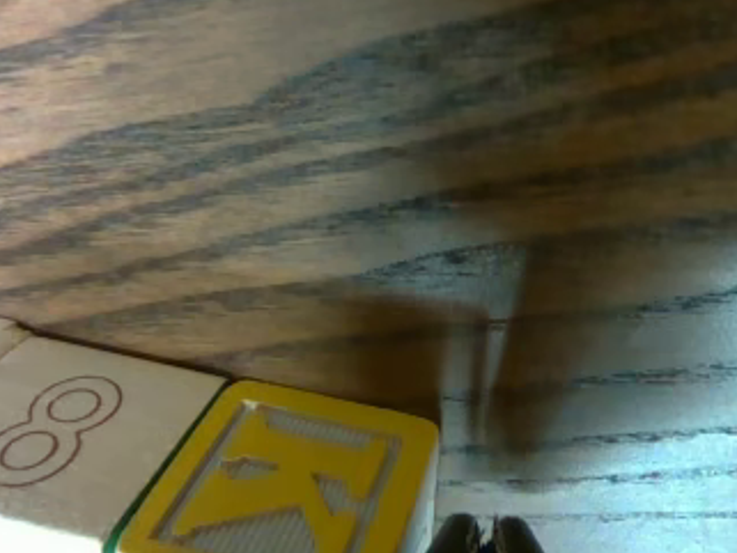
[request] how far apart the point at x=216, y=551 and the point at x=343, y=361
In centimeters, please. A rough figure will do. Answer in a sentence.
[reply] The estimated distance from the point at x=343, y=361 to the point at x=216, y=551 is 3 centimeters.
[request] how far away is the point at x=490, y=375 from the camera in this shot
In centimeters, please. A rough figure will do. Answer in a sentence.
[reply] From the lens, the point at x=490, y=375 is about 9 centimeters away.
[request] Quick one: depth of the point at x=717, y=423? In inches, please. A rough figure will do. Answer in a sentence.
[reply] The camera is separated from the point at x=717, y=423 by 3 inches.
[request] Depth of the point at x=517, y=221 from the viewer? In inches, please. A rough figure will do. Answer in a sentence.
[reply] The point at x=517, y=221 is at a depth of 3 inches.
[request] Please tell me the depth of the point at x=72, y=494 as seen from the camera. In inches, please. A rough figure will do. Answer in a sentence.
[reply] The distance between the lens and the point at x=72, y=494 is 4 inches.
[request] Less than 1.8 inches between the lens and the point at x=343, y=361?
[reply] No
